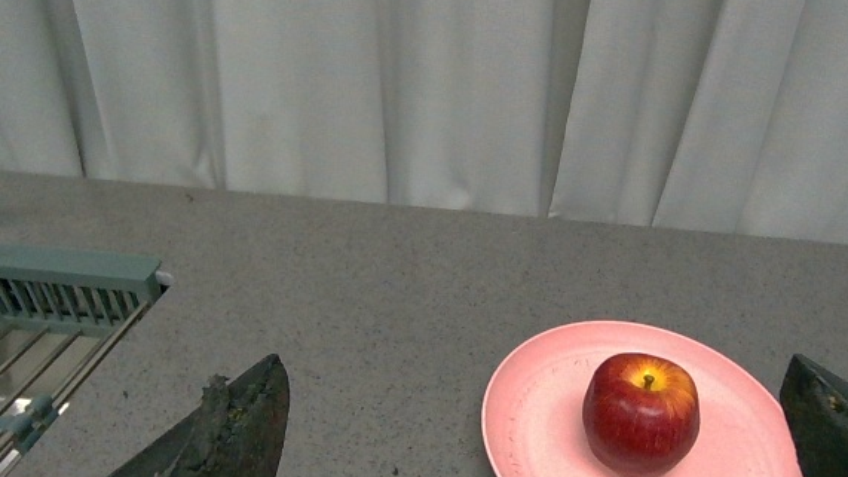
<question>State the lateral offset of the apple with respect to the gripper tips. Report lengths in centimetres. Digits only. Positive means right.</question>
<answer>9.3</answer>
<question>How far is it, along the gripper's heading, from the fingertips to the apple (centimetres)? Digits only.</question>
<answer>19.4</answer>
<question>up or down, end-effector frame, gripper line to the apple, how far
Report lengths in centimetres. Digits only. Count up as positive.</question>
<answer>-19.9</answer>
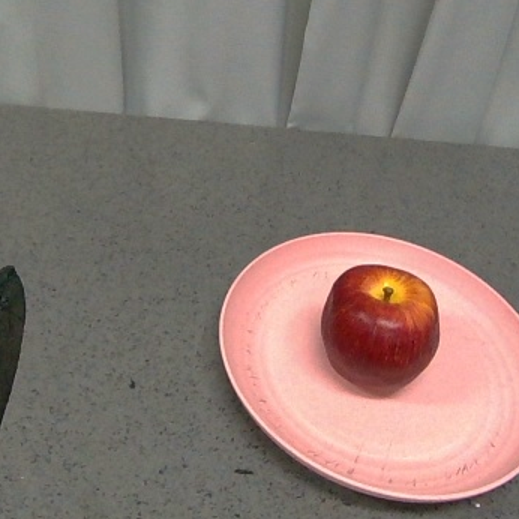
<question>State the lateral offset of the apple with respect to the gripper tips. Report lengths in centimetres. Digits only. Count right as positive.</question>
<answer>9.3</answer>
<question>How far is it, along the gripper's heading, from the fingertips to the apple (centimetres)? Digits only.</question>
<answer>19.5</answer>
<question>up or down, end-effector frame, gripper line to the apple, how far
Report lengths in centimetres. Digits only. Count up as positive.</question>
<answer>-19.8</answer>
